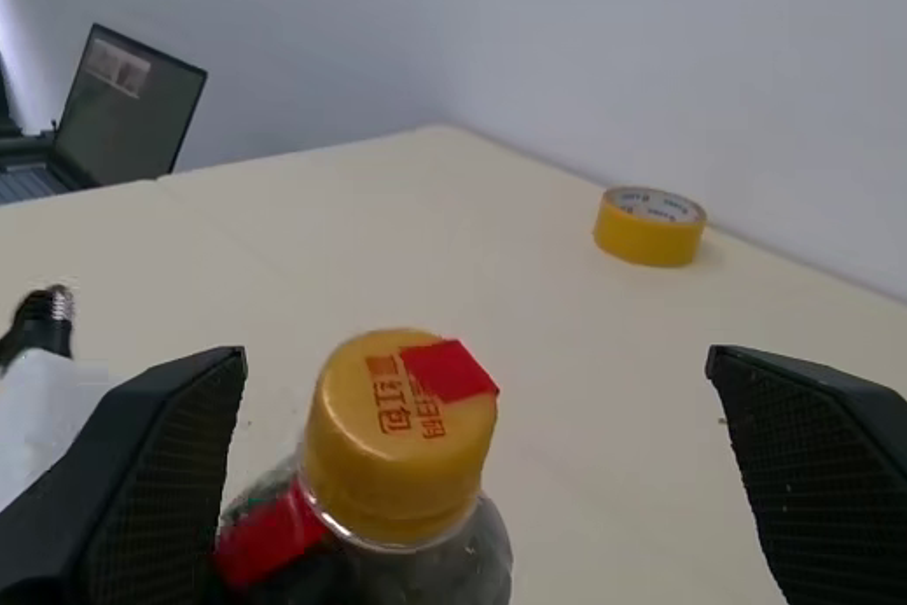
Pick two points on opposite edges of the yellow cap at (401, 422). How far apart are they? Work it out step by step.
True size ≈ 3.3 cm
Endpoints: (373, 538), (423, 333)
Size in pixels = sqrt((423 - 373)^2 + (538 - 333)^2) = 211 px
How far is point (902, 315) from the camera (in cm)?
51.6
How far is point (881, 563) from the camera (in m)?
0.069
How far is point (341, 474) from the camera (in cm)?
9.6
